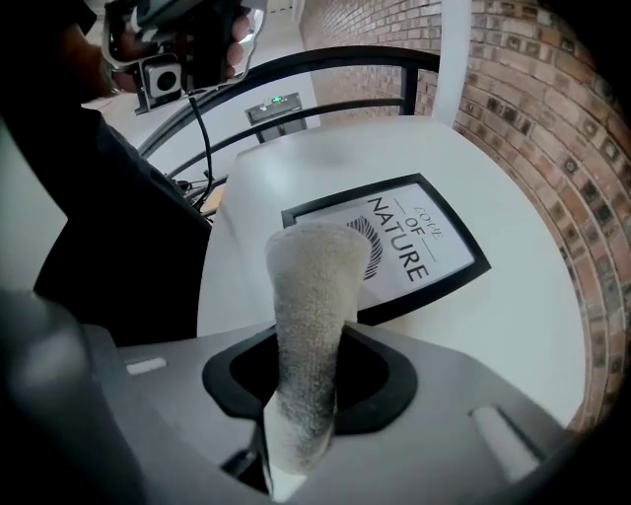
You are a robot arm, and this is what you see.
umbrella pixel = Not in frame
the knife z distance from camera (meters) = Not in frame
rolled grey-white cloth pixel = (311, 326)
